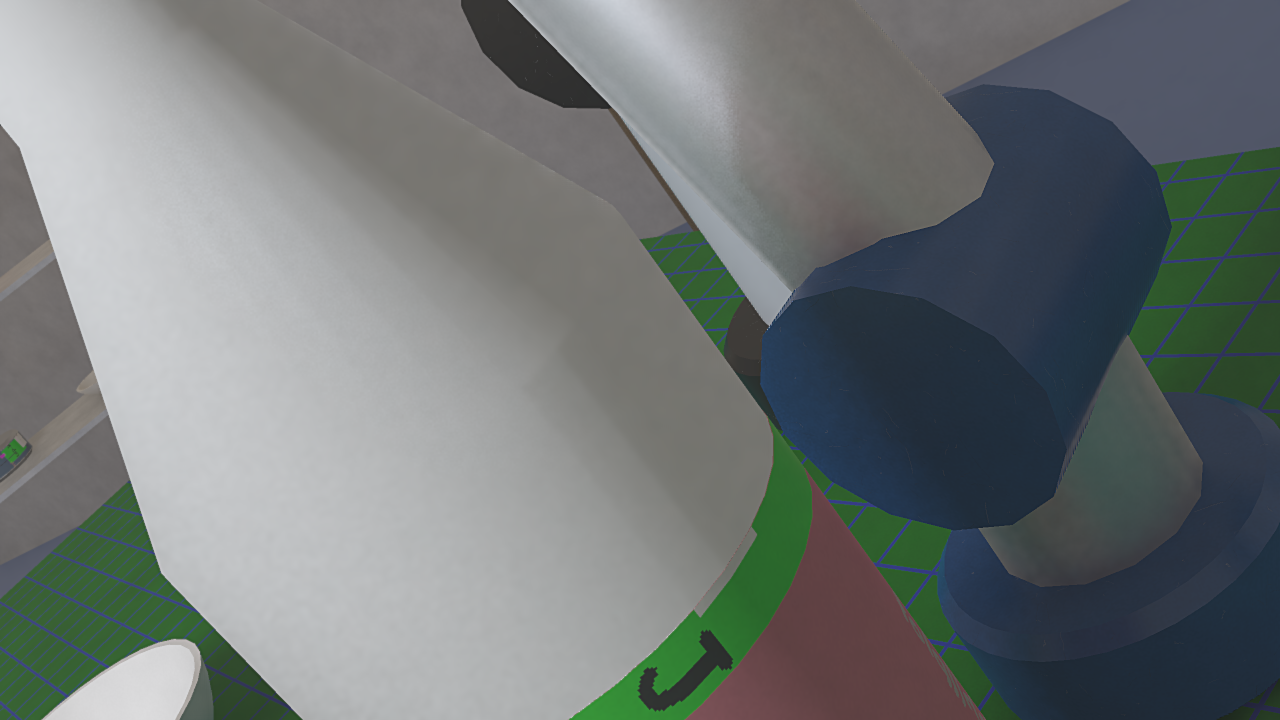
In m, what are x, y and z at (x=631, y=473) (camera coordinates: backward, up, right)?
(-0.177, -0.013, -0.001)

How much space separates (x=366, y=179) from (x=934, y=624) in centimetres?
27.1

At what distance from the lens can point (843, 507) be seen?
0.475 metres

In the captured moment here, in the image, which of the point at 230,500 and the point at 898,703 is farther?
the point at 898,703

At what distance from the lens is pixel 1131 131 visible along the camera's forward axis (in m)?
2.104

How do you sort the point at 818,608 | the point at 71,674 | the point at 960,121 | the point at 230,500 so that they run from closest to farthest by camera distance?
1. the point at 230,500
2. the point at 818,608
3. the point at 960,121
4. the point at 71,674

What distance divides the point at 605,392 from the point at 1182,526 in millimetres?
190

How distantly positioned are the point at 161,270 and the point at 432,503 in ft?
0.131

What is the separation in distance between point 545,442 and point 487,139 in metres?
0.043

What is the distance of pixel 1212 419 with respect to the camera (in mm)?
343

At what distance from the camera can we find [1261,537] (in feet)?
1.013

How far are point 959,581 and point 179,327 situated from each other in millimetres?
228

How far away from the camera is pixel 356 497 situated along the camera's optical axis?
166 mm

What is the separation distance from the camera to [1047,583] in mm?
331

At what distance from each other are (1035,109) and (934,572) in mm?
154

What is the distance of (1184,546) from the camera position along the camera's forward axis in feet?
1.035

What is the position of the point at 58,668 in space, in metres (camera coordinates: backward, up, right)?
(-0.812, -0.166, -0.313)

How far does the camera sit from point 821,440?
31.9cm

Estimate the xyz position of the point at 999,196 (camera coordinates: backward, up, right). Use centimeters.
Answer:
(-29.6, 3.2, 7.1)

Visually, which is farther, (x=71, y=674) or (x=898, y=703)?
(x=71, y=674)

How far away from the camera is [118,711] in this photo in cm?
63.3

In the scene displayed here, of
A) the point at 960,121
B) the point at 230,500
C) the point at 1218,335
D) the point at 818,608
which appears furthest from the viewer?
the point at 1218,335

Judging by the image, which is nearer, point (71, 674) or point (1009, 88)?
point (1009, 88)
